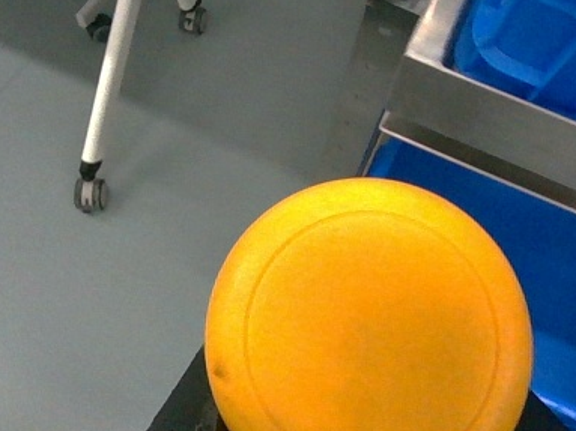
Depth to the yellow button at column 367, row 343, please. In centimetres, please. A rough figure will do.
About 7 cm.
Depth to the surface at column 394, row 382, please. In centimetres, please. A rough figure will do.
About 7 cm.
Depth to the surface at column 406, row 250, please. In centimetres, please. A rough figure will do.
About 7 cm.
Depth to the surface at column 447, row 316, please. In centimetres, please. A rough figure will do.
About 7 cm.
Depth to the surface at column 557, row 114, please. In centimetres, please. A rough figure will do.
About 32 cm.
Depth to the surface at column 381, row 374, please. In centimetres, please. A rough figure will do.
About 7 cm.
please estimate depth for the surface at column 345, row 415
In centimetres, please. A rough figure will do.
About 7 cm.
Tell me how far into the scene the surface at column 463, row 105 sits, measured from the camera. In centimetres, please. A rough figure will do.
About 35 cm.
